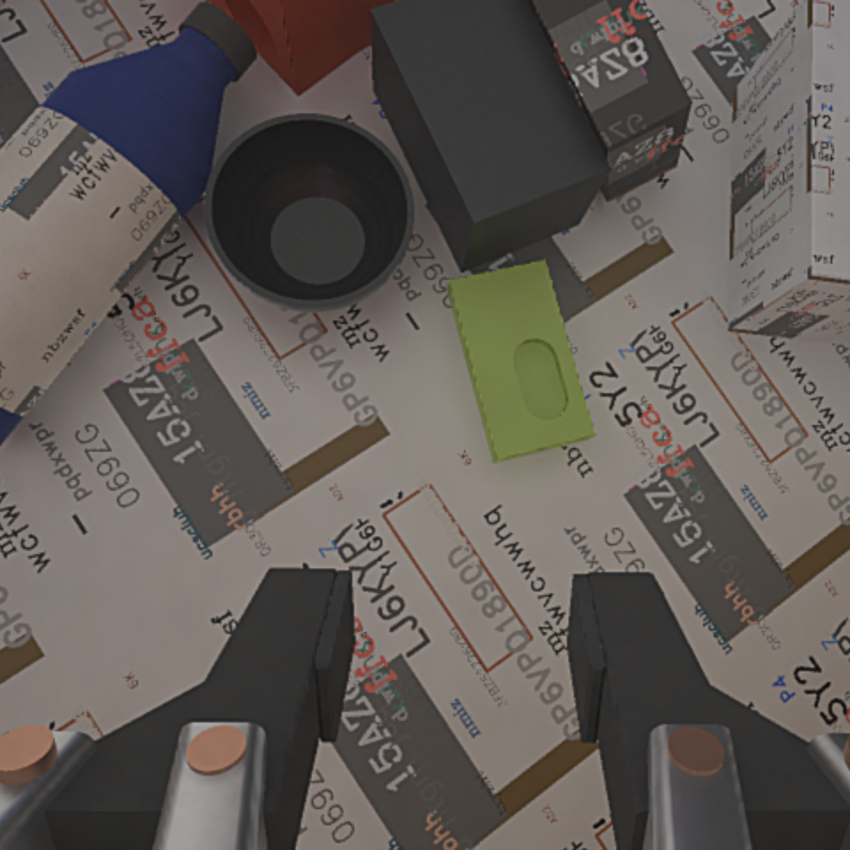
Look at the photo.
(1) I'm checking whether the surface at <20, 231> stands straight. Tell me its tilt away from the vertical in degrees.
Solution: 78
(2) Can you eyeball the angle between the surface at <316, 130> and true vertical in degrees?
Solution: 8
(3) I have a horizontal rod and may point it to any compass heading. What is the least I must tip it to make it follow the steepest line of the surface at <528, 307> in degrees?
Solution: 0
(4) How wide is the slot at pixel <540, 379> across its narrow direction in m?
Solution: 0.02
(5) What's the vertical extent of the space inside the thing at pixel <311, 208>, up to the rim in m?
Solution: 0.03
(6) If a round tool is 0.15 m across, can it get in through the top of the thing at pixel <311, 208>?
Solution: No.
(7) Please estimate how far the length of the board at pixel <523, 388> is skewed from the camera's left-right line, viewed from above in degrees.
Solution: 76
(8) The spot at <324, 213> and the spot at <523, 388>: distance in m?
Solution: 0.12
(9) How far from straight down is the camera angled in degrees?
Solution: 10
